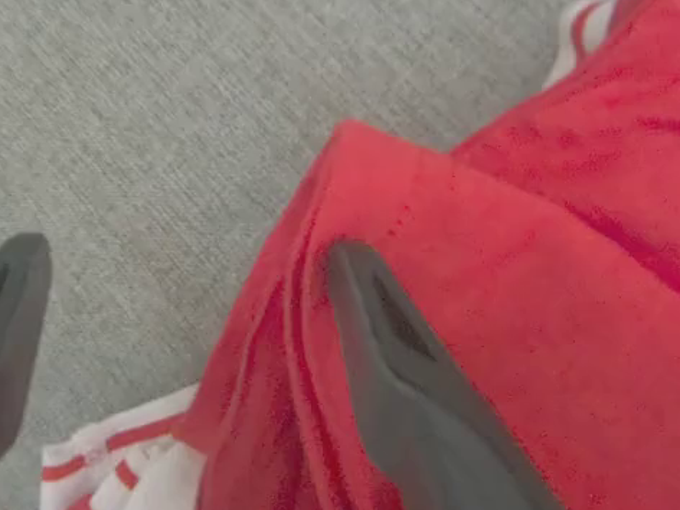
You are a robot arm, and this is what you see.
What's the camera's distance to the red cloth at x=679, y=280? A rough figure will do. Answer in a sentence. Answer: As far as I can tell, the red cloth at x=679, y=280 is 127mm from the camera.
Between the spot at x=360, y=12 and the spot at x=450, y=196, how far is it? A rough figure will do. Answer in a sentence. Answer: The straight-line distance between the spot at x=450, y=196 and the spot at x=360, y=12 is 61mm.
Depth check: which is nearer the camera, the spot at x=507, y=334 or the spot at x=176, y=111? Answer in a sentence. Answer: Looking at the spot at x=507, y=334 and the spot at x=176, y=111, the camera sits closer to the spot at x=507, y=334.
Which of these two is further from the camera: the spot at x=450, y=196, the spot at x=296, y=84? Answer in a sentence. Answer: Of the spot at x=450, y=196 and the spot at x=296, y=84, the camera is farther from the spot at x=296, y=84.
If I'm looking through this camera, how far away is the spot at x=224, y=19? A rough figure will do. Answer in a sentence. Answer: The distance from the camera to the spot at x=224, y=19 comes out to 161mm.
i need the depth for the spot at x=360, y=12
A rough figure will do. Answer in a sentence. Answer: From where the picture was taken, the spot at x=360, y=12 is about 158mm away.
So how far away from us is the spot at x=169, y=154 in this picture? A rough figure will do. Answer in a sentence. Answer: The picture puts the spot at x=169, y=154 at a depth of 162mm.
